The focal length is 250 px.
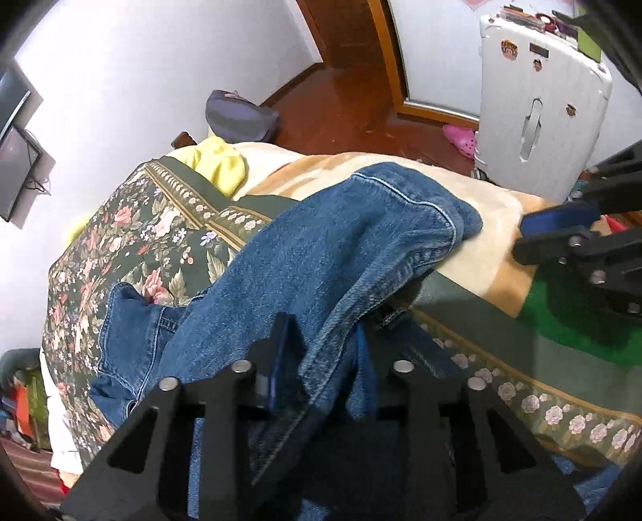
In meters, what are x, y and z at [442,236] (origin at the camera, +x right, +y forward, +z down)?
(0.066, 0.124, -0.012)

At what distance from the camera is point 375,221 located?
14.4 cm

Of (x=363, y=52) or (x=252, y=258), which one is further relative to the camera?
(x=363, y=52)

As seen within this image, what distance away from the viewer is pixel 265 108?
125.5 centimetres

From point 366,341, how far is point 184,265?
0.195 meters

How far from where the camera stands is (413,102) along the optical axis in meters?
0.958

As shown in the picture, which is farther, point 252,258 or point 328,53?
point 328,53

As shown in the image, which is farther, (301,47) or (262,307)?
(301,47)

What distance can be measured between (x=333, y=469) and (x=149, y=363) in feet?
0.643

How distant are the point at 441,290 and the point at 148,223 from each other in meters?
0.418

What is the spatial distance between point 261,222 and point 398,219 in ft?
0.367

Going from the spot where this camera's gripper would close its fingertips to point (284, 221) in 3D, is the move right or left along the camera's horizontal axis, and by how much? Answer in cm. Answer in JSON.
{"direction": "left", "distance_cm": 2.4}

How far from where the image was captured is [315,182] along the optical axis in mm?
222

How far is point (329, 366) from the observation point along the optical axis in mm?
99

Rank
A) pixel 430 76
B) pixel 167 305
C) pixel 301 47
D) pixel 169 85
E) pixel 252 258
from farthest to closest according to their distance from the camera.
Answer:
1. pixel 301 47
2. pixel 169 85
3. pixel 430 76
4. pixel 167 305
5. pixel 252 258

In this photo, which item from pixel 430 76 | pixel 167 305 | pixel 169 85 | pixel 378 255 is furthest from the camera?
pixel 169 85

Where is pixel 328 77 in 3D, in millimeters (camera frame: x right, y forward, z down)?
(50, 1552, -1411)

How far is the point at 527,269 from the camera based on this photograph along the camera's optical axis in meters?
0.125

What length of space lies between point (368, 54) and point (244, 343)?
1.977 metres

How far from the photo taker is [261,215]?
206 mm

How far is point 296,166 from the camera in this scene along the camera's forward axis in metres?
0.284

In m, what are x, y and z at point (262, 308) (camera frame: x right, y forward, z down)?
(-0.032, 0.128, 0.027)

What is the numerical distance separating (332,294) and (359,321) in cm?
2.1

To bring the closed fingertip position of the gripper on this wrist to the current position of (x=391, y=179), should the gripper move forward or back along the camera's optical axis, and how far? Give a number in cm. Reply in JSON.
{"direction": "forward", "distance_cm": 2.7}

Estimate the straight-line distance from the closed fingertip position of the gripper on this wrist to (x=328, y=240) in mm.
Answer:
45

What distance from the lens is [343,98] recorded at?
4.318ft

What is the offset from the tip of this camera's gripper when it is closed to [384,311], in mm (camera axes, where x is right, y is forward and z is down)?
(36, 6, -4)
